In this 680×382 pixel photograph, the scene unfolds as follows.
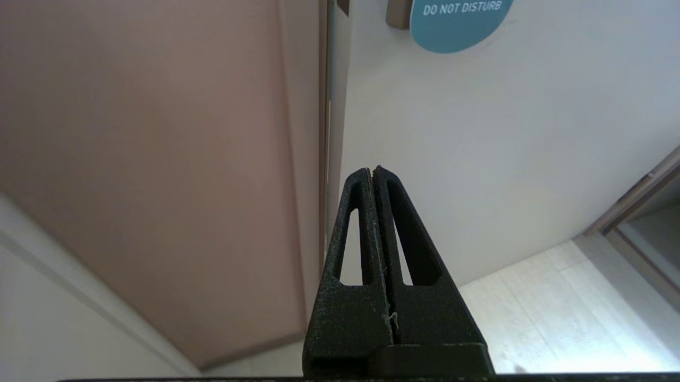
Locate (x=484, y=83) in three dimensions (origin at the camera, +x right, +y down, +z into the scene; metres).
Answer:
(0.175, -0.136, 0.405)

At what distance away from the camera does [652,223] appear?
1103 millimetres

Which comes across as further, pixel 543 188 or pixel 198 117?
pixel 543 188

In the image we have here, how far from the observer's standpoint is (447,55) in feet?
1.17

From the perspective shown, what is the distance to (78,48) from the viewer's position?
278 millimetres

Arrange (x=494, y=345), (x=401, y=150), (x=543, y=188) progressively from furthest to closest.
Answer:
(x=494, y=345)
(x=543, y=188)
(x=401, y=150)

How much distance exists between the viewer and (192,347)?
754 millimetres

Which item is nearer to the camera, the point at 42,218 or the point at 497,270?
the point at 42,218

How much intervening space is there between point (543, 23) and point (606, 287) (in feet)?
3.26

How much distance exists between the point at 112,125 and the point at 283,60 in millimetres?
177

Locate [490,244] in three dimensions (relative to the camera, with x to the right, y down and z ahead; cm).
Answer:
(37.6, 11.4, 84.1)

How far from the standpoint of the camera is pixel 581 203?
0.88m

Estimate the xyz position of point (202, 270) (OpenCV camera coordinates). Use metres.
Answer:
(-0.212, 0.116, 0.549)

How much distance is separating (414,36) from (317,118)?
159mm

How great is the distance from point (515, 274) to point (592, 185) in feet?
1.18

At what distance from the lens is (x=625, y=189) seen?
0.94 metres

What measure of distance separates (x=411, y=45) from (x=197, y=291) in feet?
1.65

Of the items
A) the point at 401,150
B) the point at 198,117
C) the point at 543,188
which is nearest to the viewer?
the point at 198,117

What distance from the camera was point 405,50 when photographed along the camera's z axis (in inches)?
13.14

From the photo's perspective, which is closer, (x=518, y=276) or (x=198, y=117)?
(x=198, y=117)

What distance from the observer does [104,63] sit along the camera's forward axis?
0.29 meters

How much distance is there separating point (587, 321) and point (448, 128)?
2.928ft

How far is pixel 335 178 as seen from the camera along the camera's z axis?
1.481ft
